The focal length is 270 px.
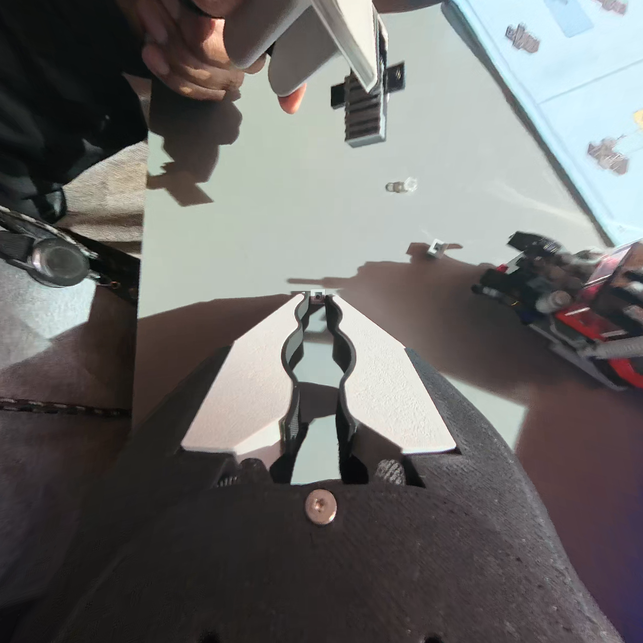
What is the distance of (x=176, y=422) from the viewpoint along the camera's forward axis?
6.9 centimetres

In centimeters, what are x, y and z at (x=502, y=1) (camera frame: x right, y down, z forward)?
(11.9, -21.0, 17.7)

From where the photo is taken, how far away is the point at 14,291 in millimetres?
157

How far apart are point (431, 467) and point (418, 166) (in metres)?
0.168

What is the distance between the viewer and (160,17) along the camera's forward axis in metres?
0.139

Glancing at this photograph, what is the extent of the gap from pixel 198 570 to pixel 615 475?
7.11 inches

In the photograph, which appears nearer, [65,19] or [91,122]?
[65,19]

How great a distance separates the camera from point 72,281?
0.608ft

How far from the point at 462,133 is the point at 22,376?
291mm

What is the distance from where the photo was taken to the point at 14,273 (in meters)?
0.160

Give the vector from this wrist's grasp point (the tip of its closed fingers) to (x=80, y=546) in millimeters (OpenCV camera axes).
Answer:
(-41, 54, -105)

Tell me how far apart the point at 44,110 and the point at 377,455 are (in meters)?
0.294

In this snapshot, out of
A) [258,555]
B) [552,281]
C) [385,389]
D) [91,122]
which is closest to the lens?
[258,555]

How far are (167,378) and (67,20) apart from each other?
22.0 centimetres

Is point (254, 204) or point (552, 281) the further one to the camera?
point (254, 204)

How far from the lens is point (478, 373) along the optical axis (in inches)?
5.54

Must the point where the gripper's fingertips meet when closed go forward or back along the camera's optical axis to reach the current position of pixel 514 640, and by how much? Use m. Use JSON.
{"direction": "back", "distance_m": 0.116}

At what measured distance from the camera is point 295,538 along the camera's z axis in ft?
0.152

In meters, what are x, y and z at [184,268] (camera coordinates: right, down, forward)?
(-0.087, -0.033, 0.170)

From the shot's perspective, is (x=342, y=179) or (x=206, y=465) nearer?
(x=206, y=465)

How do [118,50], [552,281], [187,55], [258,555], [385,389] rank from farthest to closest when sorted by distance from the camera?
[118,50] → [187,55] → [552,281] → [385,389] → [258,555]

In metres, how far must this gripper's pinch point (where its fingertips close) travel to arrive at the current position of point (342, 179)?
0.078

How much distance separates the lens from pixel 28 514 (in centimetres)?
14.0

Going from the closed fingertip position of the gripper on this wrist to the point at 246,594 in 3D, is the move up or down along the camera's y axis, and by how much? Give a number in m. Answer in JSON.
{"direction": "down", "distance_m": 0.056}

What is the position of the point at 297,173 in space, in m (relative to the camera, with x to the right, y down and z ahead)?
(-0.016, -0.095, 0.174)

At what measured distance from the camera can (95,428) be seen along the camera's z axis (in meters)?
0.171

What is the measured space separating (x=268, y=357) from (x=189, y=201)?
145 millimetres
